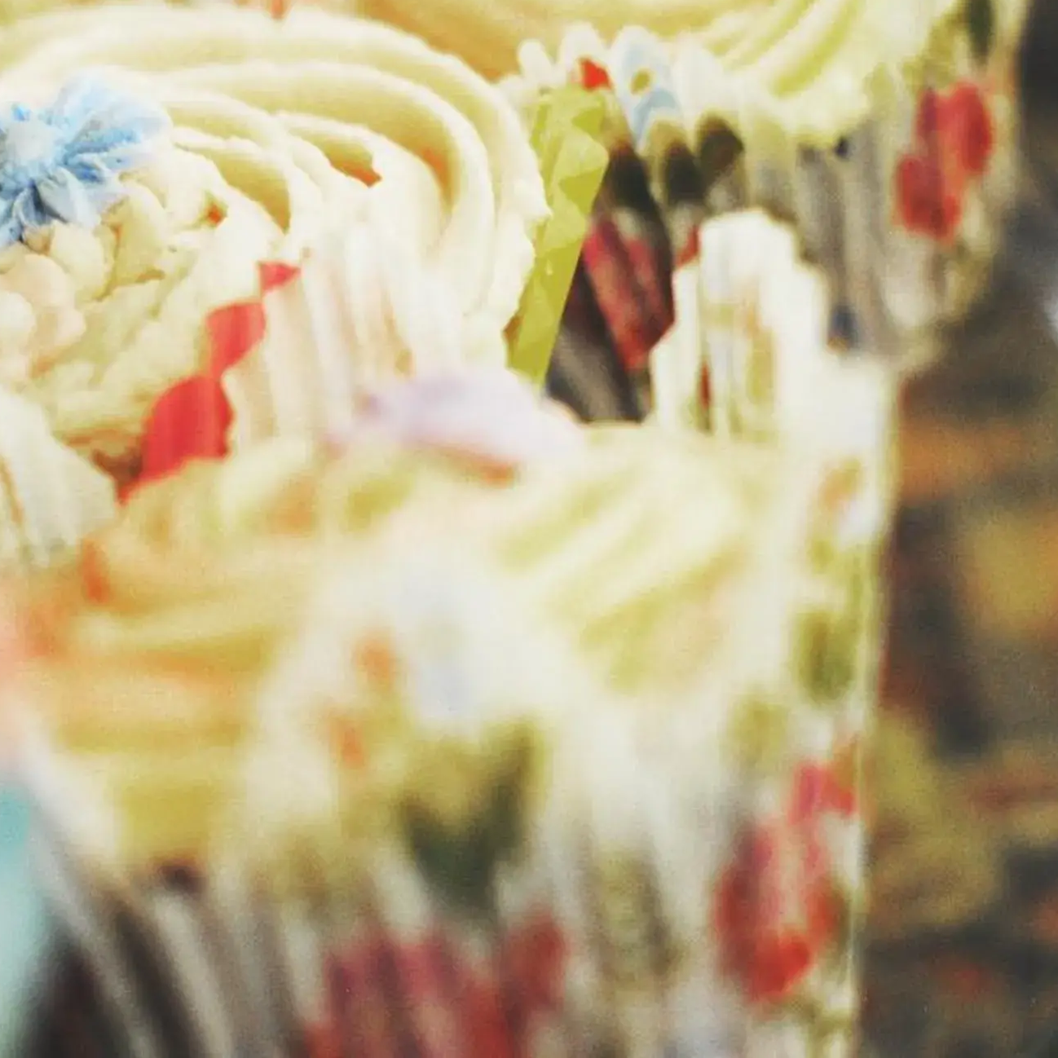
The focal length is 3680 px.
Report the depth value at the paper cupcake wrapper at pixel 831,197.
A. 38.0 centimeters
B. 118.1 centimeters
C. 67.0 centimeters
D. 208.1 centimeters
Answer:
A
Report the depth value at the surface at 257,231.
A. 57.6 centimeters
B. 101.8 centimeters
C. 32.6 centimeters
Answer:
C
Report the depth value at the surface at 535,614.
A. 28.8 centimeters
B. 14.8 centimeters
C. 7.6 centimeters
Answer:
A
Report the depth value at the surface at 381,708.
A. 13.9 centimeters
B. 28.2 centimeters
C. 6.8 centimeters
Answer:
B
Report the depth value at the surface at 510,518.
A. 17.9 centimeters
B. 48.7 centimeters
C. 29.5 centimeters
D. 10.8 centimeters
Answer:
C
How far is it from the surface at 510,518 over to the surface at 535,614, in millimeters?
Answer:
10 millimeters
